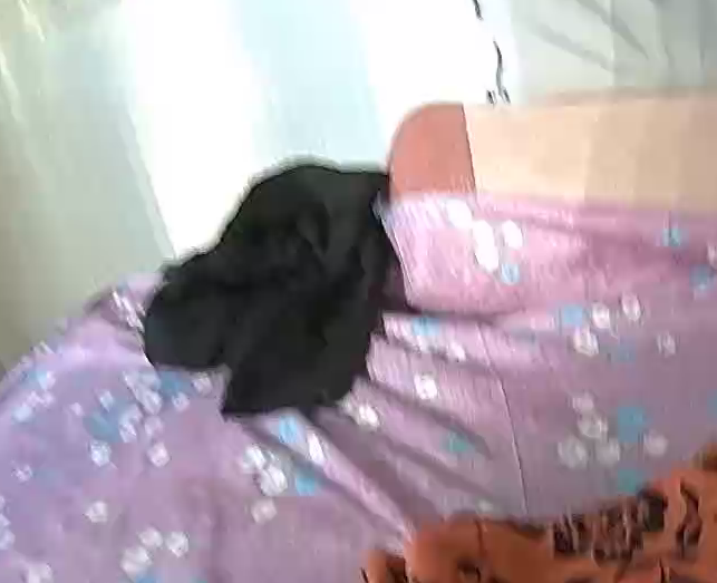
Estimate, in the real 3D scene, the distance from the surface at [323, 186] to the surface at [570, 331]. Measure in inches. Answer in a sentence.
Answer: Between the surface at [323, 186] and the surface at [570, 331], the distance is 13.3 inches.
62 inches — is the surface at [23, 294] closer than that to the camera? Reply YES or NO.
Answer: YES
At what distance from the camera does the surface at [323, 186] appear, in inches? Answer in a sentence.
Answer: The surface at [323, 186] is at a depth of 31.4 inches.
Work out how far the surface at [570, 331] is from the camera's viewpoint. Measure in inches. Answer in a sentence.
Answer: The range from the camera to the surface at [570, 331] is 24.2 inches.
